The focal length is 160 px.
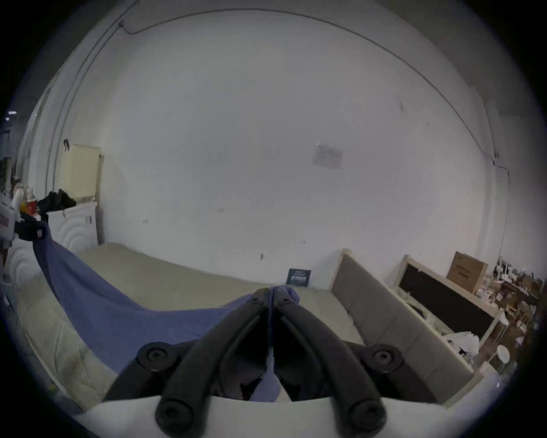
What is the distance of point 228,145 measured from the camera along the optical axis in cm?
101.3

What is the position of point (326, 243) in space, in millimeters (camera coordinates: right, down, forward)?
(402, 183, 1183)

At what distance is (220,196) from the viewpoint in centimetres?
107.0

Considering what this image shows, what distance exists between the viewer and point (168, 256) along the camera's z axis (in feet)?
3.616

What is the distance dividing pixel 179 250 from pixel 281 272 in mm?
806

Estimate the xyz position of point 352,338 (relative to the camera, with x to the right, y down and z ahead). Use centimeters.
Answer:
(40.1, 60.3, 60.9)

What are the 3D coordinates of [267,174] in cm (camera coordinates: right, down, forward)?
(-4.4, -30.5, 106.9)

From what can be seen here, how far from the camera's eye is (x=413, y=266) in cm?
124.6

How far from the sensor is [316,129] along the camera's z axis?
40.66 inches

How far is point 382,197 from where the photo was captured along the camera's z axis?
3.814 feet

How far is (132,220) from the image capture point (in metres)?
1.032

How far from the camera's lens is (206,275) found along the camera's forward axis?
107.8 cm

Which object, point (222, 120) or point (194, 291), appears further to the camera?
point (222, 120)

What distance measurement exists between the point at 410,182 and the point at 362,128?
0.716m

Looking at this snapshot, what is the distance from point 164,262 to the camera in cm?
105.4

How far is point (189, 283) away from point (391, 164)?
1.822 meters

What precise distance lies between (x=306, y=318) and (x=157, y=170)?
4.463 ft

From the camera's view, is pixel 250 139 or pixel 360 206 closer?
pixel 250 139

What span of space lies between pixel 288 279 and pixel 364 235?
71.9 centimetres

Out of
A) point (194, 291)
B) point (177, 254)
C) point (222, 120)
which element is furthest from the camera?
point (177, 254)

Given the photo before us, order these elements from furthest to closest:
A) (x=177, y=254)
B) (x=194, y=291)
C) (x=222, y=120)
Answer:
(x=177, y=254) → (x=222, y=120) → (x=194, y=291)

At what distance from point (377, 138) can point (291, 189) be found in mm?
881

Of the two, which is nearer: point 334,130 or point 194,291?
point 194,291
